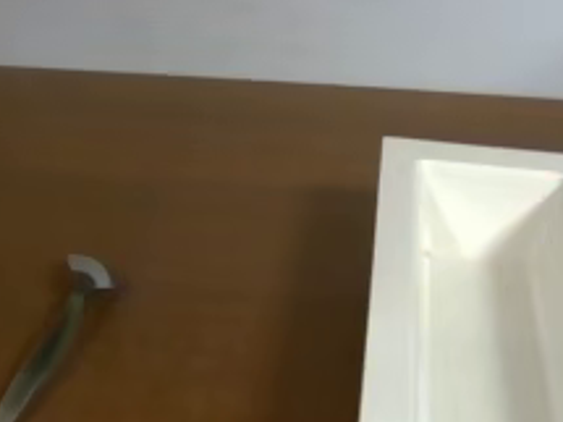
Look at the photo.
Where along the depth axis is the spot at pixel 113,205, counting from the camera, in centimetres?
47.1
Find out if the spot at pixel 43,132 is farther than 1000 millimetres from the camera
No
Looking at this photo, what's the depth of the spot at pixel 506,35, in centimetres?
59.5
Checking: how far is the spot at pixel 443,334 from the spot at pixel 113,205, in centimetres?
19.6
